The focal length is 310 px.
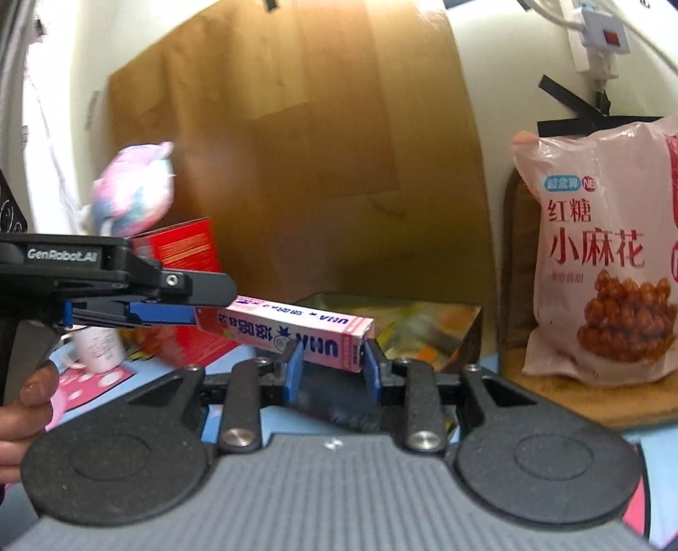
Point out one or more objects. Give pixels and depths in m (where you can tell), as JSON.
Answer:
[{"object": "brown panel", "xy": [297, 148], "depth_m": 0.346}, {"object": "long pink candy box", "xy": [293, 331], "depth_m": 0.153}, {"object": "pastel plush", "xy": [136, 191], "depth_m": 0.368}, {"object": "wooden board", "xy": [593, 399]}]

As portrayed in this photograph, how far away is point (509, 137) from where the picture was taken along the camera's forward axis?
265 mm

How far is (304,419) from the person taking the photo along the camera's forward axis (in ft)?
0.898

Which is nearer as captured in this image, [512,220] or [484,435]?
[484,435]

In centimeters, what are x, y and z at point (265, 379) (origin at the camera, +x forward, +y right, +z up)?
(9.4, -2.1, -3.4)

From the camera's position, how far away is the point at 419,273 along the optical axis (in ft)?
1.144

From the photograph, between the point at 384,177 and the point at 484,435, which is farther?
the point at 384,177

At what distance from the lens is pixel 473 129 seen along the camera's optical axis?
257mm

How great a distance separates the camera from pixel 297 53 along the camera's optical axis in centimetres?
30.6

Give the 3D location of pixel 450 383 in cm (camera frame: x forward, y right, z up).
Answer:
(8.6, 3.6, -3.4)

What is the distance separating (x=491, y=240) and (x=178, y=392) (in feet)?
1.063

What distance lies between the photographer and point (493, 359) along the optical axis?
11.99 inches

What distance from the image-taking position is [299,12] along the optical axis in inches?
11.33

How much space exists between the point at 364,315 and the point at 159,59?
52.1cm

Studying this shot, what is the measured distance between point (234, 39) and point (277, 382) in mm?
437

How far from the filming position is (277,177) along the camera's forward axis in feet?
1.217

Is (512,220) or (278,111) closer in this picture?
(512,220)

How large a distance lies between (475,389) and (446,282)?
0.285 meters
